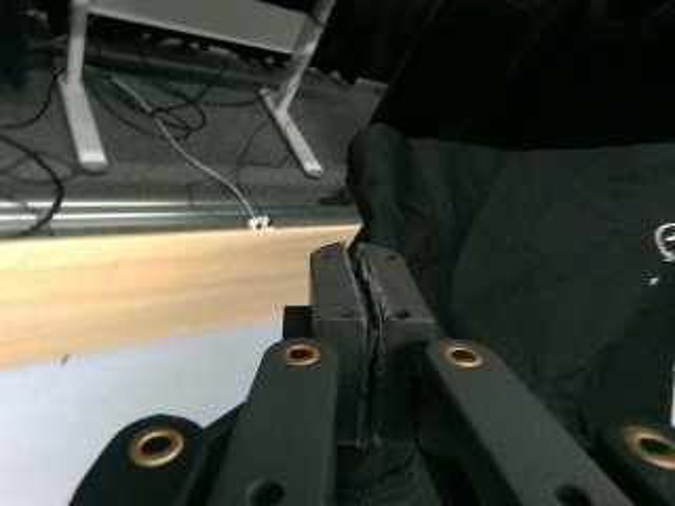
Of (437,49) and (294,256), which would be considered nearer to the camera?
(294,256)

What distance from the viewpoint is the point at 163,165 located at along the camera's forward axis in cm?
131.9

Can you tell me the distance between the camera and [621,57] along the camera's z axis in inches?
46.23

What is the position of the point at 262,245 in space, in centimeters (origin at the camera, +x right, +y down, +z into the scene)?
(-6.3, -0.6, 37.8)

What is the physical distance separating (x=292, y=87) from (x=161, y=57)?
0.494 meters

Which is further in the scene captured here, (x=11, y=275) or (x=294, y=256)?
(x=294, y=256)

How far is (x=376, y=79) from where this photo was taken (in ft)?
7.435

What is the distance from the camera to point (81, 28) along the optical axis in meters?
1.235

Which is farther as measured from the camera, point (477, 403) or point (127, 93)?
point (127, 93)

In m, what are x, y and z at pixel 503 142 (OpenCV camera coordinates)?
(0.512, -0.344, 1.450)

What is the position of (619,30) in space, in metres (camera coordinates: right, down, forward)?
(0.699, -0.554, 1.172)

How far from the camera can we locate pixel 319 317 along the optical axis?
0.275ft

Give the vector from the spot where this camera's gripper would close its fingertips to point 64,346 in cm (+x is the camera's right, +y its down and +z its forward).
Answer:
(-15.7, 4.5, 13.5)

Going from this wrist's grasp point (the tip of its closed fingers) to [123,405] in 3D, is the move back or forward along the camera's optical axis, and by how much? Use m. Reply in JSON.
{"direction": "forward", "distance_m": 0.116}

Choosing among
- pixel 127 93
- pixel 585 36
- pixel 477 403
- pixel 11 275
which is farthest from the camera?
pixel 127 93

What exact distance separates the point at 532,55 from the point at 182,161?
105.5cm

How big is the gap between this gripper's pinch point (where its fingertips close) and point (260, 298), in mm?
238

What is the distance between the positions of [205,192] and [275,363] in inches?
51.96

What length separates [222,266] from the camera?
1.129 feet

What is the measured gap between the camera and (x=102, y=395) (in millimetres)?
228

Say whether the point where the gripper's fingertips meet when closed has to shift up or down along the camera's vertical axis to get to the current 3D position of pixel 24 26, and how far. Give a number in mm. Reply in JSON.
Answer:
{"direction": "up", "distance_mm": 545}

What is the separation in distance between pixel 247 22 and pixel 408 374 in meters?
1.618

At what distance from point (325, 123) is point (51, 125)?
1.009 m

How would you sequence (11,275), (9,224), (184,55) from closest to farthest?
(11,275) < (9,224) < (184,55)

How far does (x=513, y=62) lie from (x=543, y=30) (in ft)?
0.336

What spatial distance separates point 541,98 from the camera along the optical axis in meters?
1.340

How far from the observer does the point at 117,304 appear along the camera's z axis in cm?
28.1
